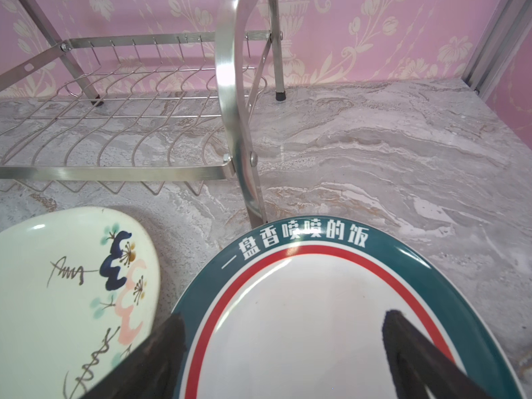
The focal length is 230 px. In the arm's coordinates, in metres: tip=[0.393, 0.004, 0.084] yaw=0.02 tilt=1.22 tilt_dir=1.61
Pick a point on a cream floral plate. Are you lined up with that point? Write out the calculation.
Cream floral plate: at (28, 294)
Going straight down, the gripper lands at: (287, 360)
Offset right in the image ≈ -0.215 m
Offset up in the image ≈ 0.046 m
Image right, in the arm's axes = (cos(yaw), sin(yaw)) = (cos(0.02), sin(0.02)) = (1.000, 0.020)
Image up, in the arm's axes = (-sin(yaw), cos(yaw)) = (-0.020, 1.000)
Move = offset right * image right + offset up * image up = -0.215 * (1.000, 0.020) + 0.046 * (-0.020, 1.000) = (-0.216, 0.042) m
Target = tip + move = (0.393, 0.004) + (-0.216, 0.042) = (0.177, 0.046) m
Distance to move = sqrt((-0.216)^2 + 0.042^2) = 0.220 m
Lined up (within 0.02 m)? 0.220 >= 0.02, so no
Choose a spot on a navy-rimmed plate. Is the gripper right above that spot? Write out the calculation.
Navy-rimmed plate: at (307, 347)
Going straight down, the gripper lands at: (287, 360)
Offset right in the image ≈ 0.013 m
Offset up in the image ≈ 0.007 m
Image right, in the arm's axes = (cos(yaw), sin(yaw)) = (cos(0.02), sin(0.02)) = (1.000, 0.020)
Image up, in the arm's axes = (-sin(yaw), cos(yaw)) = (-0.020, 1.000)
Move = offset right * image right + offset up * image up = 0.013 * (1.000, 0.020) + 0.007 * (-0.020, 1.000) = (0.013, 0.007) m
Target = tip + move = (0.393, 0.004) + (0.013, 0.007) = (0.406, 0.011) m
Distance to move = sqrt(0.013^2 + 0.007^2) = 0.015 m
Lined up (within 0.02 m)? 0.015 < 0.02, so yes
